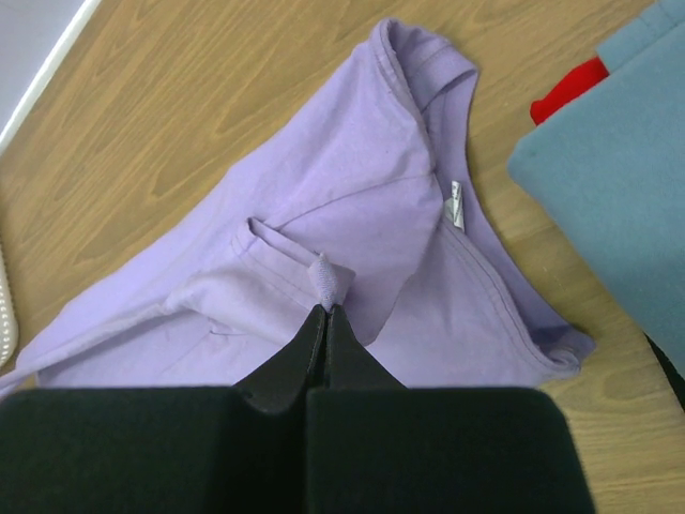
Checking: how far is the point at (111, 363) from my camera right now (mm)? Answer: ~449 mm
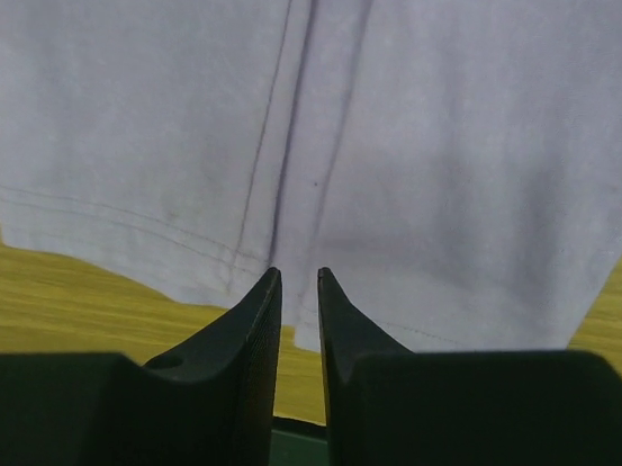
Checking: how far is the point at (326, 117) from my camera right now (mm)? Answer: ~154 mm
